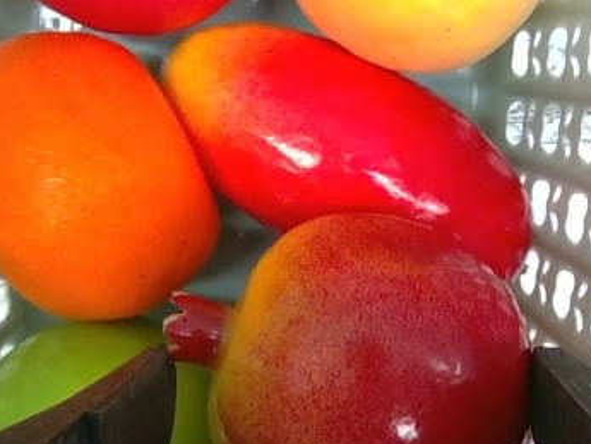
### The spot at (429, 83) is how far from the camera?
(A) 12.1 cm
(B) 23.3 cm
(B)

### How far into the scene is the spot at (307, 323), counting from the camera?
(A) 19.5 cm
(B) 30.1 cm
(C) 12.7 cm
(C)

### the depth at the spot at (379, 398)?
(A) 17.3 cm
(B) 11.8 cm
(B)

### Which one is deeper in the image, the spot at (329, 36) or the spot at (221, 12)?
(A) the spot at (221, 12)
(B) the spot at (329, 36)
(A)

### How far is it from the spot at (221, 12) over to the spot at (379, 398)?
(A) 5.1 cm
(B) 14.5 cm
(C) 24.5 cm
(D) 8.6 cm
(B)

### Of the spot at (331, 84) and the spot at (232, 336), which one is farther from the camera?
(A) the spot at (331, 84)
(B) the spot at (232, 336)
(A)

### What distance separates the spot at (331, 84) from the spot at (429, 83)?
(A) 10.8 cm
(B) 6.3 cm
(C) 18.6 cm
(B)

